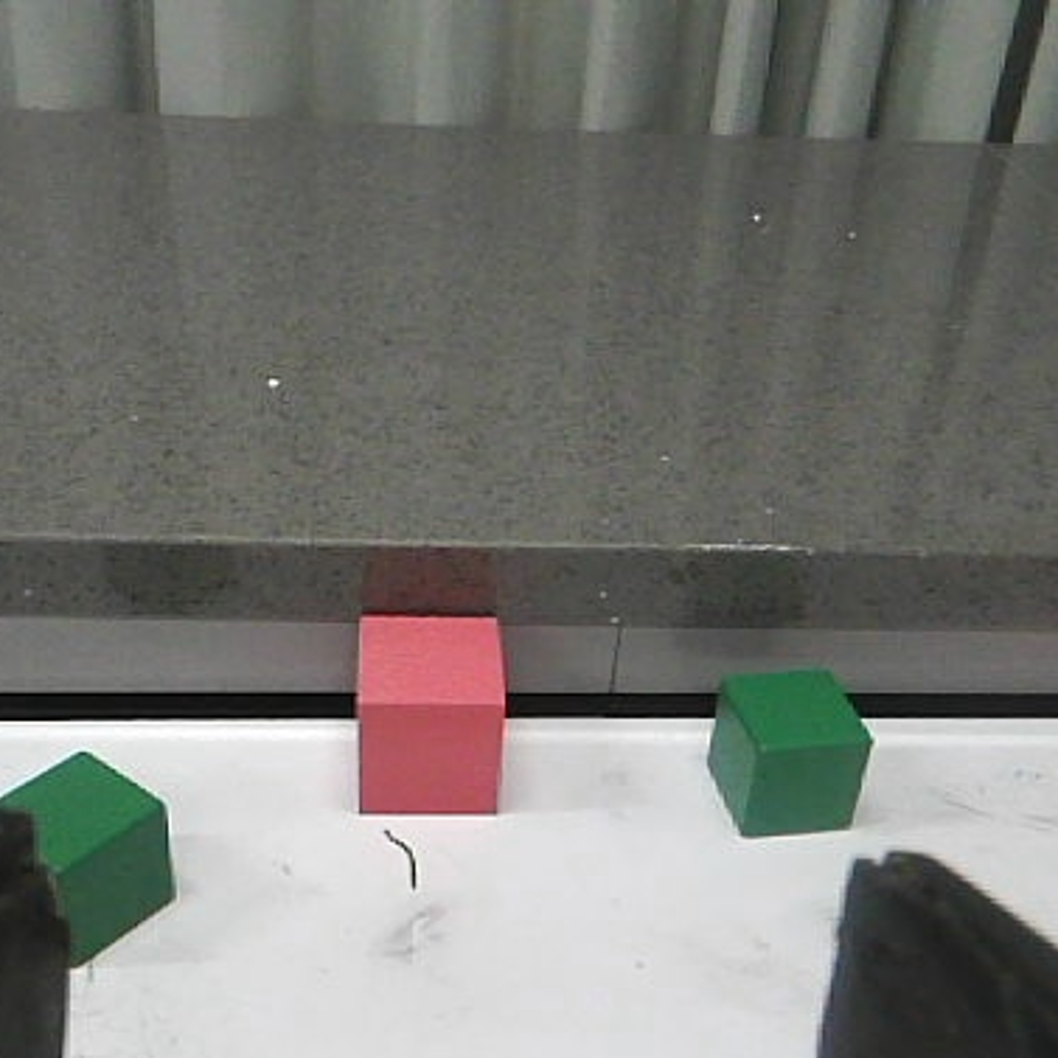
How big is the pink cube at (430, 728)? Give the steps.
Actual size ≈ 8.1 cm
Opposite edges: (430, 618), (430, 812)
Apparent size = 812 - 618 = 194 px
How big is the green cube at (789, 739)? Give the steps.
Actual size ≈ 6.7 cm
Opposite edges: (789, 672), (789, 832)
Apparent size = 832 - 672 = 160 px
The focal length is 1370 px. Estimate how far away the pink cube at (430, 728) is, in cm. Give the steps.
Depth = focal length × actual size / apparent size = 1370 × 8.1 / 194 = 57.2 cm
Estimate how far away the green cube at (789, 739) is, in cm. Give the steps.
Depth = focal length × actual size / apparent size = 1370 × 6.7 / 160 = 57.4 cm
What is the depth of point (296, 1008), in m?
0.49
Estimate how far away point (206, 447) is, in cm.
63.8
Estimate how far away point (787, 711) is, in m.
0.57
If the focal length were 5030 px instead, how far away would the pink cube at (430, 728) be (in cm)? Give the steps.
Depth = focal length × actual size / apparent size = 5030 × 8.1 / 194 = 210.0 cm
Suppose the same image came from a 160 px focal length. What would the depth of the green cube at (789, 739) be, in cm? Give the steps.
Depth = focal length × actual size / apparent size = 160 × 6.7 / 160 = 6.7 cm
